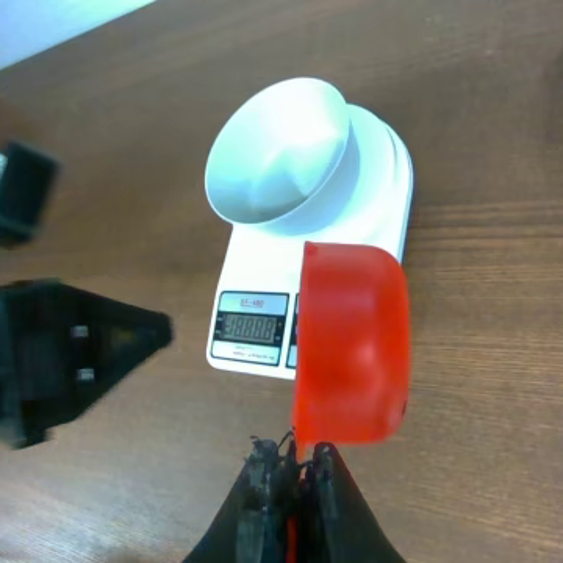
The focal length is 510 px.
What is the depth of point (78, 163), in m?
0.66
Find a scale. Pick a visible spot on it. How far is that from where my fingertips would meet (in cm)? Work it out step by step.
Where the fingertips would meet: at (302, 467), depth ≈ 9.5 cm
Scale: at (365, 219), depth ≈ 36.0 cm
Ahead = object depth - fingertip depth = 36.0 - 9.5 = 26.5 cm
Right of the fingertips ≈ 4.4 cm
Down from the fingertips ≈ -7.8 cm
Total distance = √(ahead² + right² + down²) = √(26.5² + 4.4² + (-7.8)²) = 28.0 cm
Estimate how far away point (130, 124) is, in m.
0.63
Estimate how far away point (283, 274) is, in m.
0.39
